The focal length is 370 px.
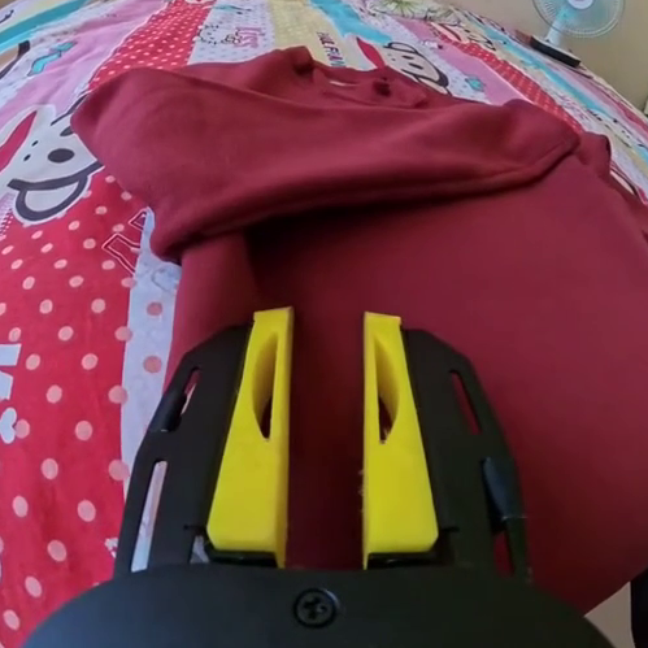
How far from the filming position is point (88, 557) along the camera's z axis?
10.6 centimetres

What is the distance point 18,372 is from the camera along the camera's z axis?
0.134m

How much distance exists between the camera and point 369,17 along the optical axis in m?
0.720

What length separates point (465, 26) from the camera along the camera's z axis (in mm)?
885

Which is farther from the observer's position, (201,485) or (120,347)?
(120,347)

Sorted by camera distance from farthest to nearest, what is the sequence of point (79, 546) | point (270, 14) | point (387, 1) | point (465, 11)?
point (465, 11) > point (387, 1) > point (270, 14) > point (79, 546)

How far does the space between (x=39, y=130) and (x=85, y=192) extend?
158mm

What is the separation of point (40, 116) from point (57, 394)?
0.343 m

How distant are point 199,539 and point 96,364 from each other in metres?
0.118

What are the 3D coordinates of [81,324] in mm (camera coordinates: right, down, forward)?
(-119, 0, 157)

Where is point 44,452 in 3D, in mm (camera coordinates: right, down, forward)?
(-115, 53, 120)

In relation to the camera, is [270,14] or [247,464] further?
[270,14]

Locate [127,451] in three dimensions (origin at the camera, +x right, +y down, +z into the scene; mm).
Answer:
(-79, 51, 130)

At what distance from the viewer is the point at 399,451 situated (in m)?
0.078

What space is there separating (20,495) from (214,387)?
10.9 cm

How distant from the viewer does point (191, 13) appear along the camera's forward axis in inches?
19.67

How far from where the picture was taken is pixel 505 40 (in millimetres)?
977

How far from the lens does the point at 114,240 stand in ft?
0.640

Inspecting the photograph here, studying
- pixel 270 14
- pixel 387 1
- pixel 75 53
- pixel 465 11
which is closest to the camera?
pixel 75 53

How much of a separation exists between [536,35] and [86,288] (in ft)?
6.526

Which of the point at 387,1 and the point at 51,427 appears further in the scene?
the point at 387,1

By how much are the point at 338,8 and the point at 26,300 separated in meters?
0.971

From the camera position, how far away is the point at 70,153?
0.244 meters
